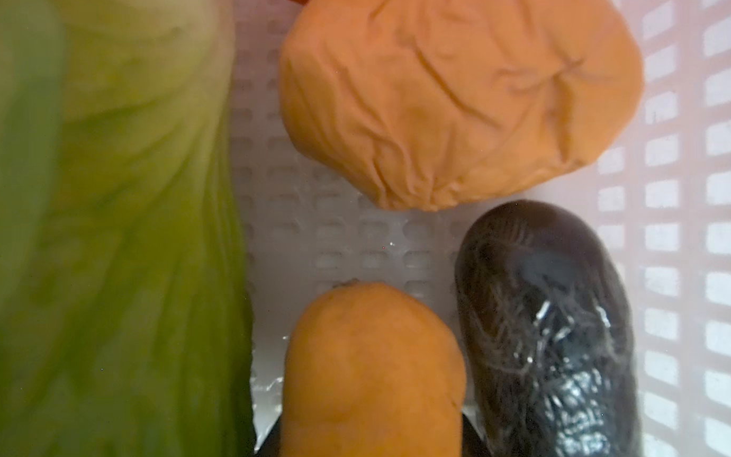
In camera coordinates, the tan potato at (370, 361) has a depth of 71 millimeters.
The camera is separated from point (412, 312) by 79 millimeters.
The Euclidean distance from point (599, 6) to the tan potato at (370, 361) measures 76 millimeters.
